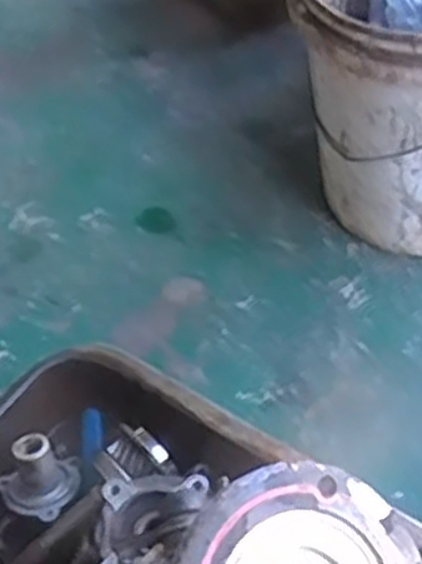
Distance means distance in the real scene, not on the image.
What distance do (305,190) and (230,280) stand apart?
0.541 ft

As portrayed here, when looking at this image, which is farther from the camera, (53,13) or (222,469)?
(53,13)

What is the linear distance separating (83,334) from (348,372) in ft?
1.005

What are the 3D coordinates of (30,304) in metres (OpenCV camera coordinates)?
(-0.209, 0.028, 1.083)

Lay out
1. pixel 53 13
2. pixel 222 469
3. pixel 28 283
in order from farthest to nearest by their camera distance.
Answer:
1. pixel 53 13
2. pixel 28 283
3. pixel 222 469

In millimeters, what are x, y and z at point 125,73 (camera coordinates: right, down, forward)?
(-117, -288, 1316)

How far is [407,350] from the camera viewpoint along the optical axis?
0.992 metres

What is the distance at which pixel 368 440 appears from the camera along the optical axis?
913mm

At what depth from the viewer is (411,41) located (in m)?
0.825

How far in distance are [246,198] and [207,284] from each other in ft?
0.454

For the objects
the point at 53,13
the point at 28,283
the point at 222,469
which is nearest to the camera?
the point at 222,469

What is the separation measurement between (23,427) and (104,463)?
0.089 meters

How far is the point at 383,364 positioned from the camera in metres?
0.982

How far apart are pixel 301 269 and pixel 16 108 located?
0.492m

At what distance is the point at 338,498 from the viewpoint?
1.182 ft

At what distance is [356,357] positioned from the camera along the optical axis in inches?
39.04

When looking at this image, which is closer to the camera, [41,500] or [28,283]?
[41,500]

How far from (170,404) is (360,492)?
1.634ft

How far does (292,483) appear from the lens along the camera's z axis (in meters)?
0.354

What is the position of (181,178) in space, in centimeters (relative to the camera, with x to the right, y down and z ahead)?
(-3.5, -12.8, 116.6)

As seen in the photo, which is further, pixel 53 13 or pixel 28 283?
pixel 53 13

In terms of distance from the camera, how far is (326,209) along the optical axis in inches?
44.53

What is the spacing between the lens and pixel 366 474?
89.1cm
